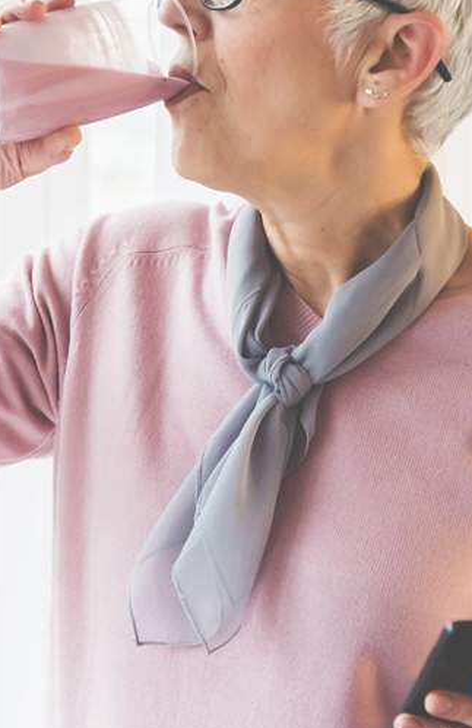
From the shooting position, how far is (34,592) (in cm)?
185

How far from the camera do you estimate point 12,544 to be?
1837 millimetres

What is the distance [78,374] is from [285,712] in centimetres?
37

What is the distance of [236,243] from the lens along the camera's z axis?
4.73 ft

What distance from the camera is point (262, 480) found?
1353mm

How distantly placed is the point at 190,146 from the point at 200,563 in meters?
0.36

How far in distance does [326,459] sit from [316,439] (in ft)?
0.08

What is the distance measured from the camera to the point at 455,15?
1.37 m

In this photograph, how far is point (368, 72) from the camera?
4.48 feet

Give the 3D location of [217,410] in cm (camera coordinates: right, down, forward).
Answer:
(-2, 4, 142)

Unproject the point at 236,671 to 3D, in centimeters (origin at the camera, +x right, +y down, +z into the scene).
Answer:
(0, 27, 135)

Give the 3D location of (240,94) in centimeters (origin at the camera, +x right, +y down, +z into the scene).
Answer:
(0, -23, 132)

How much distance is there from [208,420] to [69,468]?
142mm

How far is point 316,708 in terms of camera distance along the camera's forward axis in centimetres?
132

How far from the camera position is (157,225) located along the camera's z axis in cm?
149

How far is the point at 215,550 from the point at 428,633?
196 mm

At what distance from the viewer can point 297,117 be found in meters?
1.34

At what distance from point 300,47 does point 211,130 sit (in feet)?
0.36
